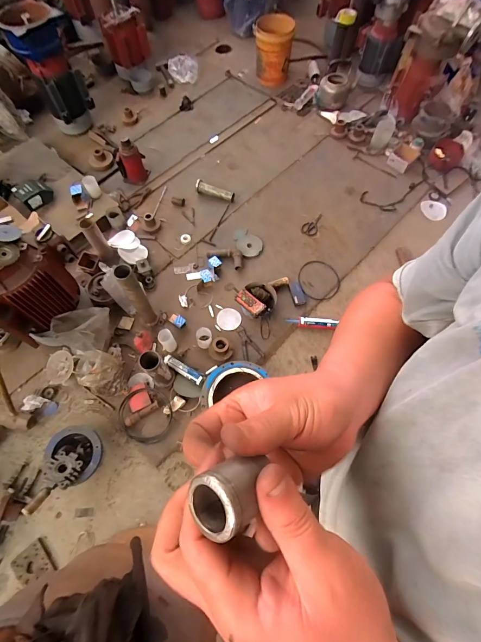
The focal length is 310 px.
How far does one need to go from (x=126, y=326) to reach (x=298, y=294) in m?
1.020

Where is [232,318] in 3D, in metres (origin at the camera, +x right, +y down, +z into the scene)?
(-0.053, -0.013, 1.758)

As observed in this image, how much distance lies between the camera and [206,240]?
2087mm

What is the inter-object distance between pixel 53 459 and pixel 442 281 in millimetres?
1544

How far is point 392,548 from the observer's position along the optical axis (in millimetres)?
249

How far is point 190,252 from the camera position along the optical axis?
2.030 meters

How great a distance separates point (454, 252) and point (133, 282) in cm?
127.8

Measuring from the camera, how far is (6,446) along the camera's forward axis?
1431 mm

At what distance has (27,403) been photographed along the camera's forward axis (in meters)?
1.477

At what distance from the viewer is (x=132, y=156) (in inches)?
88.79

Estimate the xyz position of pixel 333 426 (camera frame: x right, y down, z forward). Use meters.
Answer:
(0.065, 0.075, 0.218)

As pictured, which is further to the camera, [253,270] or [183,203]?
[183,203]

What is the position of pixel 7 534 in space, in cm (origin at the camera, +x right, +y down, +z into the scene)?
(-103.5, 94.6, 127.9)

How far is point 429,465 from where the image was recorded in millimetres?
236

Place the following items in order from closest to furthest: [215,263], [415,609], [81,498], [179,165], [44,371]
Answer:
[415,609], [81,498], [44,371], [215,263], [179,165]

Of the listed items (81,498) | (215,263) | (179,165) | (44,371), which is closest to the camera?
(81,498)

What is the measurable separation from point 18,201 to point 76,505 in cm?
193.4

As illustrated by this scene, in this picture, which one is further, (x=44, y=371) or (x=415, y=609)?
(x=44, y=371)

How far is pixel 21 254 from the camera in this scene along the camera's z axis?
3.968 ft

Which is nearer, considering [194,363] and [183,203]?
[194,363]

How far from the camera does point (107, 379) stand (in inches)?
57.83

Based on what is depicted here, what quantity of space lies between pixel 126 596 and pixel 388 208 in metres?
2.501

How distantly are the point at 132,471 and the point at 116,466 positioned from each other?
0.077 m
